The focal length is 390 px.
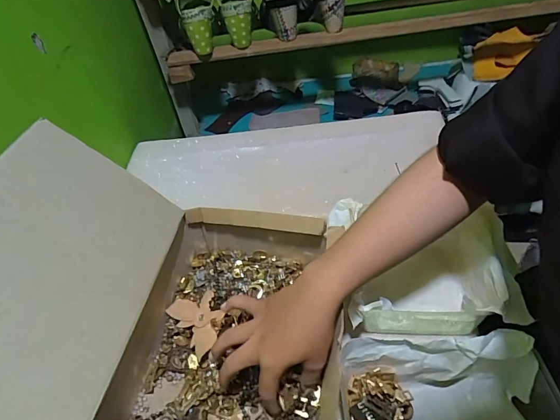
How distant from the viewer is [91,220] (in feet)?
1.328

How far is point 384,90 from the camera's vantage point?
103.5cm

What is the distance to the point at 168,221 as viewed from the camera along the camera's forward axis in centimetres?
46.4

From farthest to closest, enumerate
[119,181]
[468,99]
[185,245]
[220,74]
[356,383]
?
[220,74] > [468,99] > [185,245] > [119,181] > [356,383]

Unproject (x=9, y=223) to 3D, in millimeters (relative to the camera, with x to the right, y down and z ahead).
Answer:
(-246, 12, 351)

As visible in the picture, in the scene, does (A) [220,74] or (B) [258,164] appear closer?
(B) [258,164]

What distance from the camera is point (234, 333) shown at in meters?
0.394

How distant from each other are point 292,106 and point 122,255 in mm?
775

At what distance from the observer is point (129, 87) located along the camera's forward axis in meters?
0.932

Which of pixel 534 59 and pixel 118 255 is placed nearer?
pixel 534 59

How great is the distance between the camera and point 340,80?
1.155 m

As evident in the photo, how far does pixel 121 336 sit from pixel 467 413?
364 mm

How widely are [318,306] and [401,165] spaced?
1.320 ft

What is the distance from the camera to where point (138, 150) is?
747 millimetres

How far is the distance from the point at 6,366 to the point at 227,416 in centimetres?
21.7

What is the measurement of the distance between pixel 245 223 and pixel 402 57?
0.918 metres

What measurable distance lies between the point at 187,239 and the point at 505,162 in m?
0.388

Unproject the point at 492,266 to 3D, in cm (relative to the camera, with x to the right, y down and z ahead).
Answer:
(23.3, 6.1, 42.5)

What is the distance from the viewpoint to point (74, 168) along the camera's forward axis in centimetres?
41.2

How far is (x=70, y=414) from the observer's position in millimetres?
320

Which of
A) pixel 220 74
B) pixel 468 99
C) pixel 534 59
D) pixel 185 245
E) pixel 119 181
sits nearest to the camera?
pixel 534 59

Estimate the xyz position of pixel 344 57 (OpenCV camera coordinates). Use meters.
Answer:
(0.193, -0.460, 1.152)
